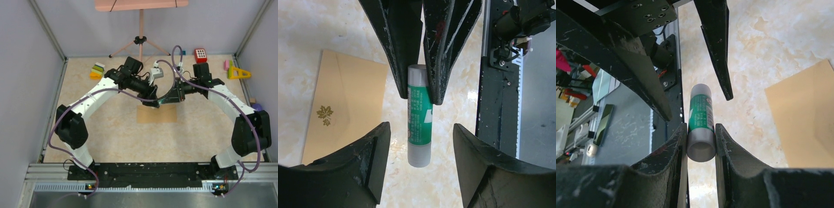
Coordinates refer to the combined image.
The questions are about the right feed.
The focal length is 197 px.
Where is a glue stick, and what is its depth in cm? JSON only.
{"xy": [701, 122], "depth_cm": 13.5}
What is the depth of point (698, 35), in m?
0.552
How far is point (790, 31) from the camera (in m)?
0.362
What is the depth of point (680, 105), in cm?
50.2
